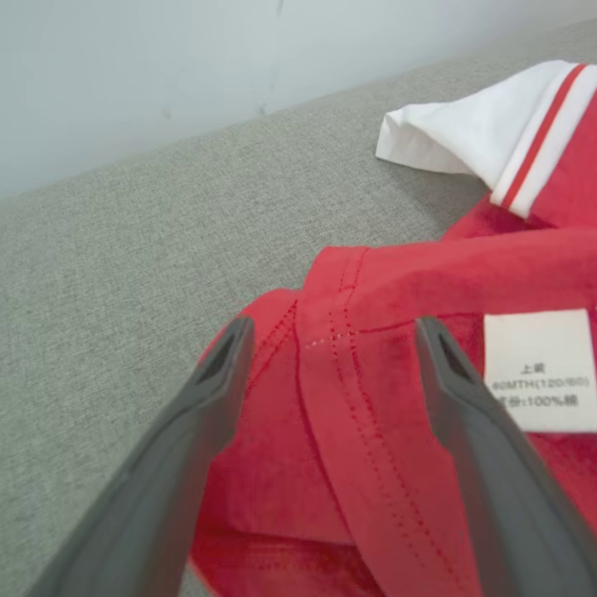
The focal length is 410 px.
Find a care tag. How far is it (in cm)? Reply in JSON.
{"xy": [539, 342], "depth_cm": 10.0}
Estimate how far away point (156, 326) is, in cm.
15.3
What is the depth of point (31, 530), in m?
0.114
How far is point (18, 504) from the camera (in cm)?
11.8
